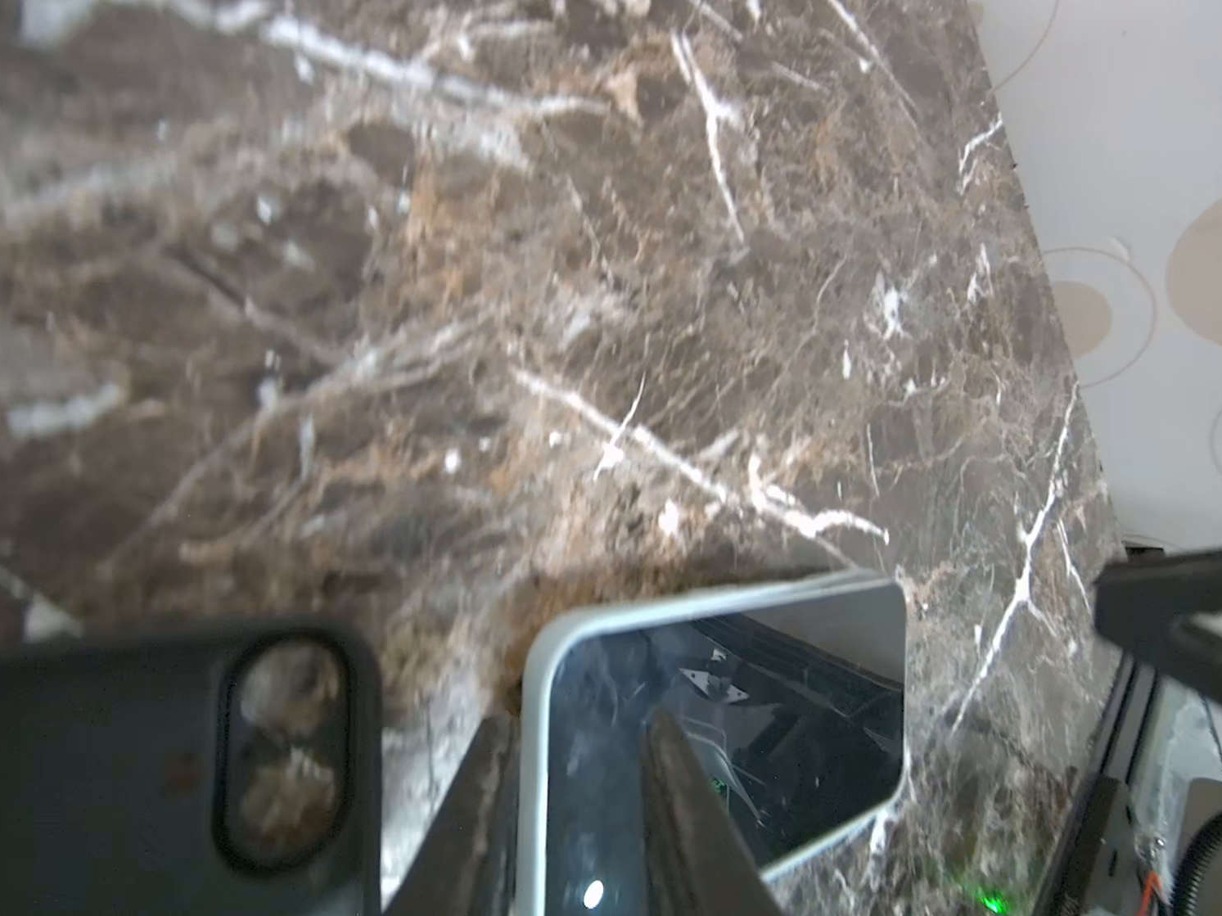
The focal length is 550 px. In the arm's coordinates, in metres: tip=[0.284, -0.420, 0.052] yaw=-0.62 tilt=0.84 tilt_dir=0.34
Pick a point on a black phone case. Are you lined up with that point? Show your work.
Black phone case: pixel (13, 785)
Where the gripper would land if it went straight down: (480, 699)
Gap right in the image ≈ -0.077 m
Gap up in the image ≈ -0.001 m
Image right, in the arm's axes = (cos(yaw), sin(yaw)) = (cos(-0.62), sin(-0.62)) = (0.814, -0.581)
Image up, in the arm's axes = (-sin(yaw), cos(yaw)) = (0.581, 0.814)
Move = gap right * image right + gap up * image up = -0.077 * (0.814, -0.581) + (-0.001) * (0.581, 0.814) = (-0.063, 0.044) m
New position = tip + move = (0.284, -0.420) + (-0.063, 0.044) = (0.221, -0.376) m
Distance to move = sqrt((-0.063)^2 + 0.044^2) = 0.077 m
Lined up (within 0.02 m)? 0.077 >= 0.02, so no
